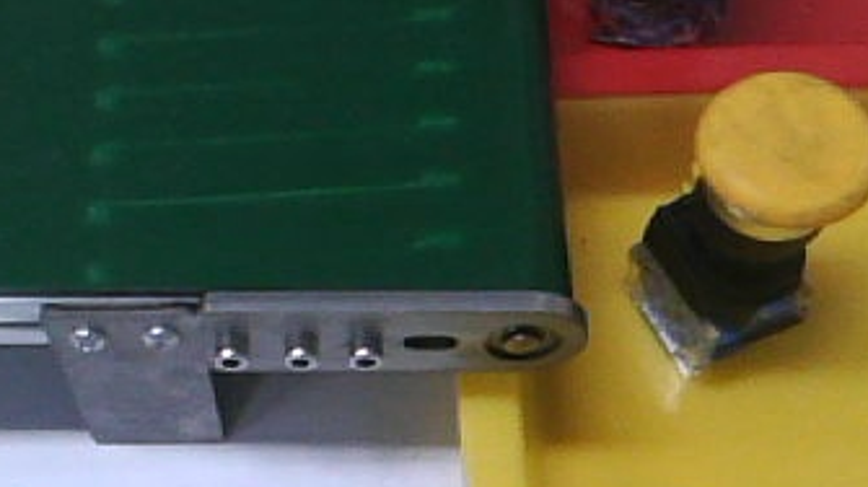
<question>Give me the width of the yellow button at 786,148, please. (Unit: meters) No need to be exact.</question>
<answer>~0.04 m</answer>
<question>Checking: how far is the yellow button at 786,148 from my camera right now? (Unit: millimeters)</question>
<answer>~265 mm</answer>
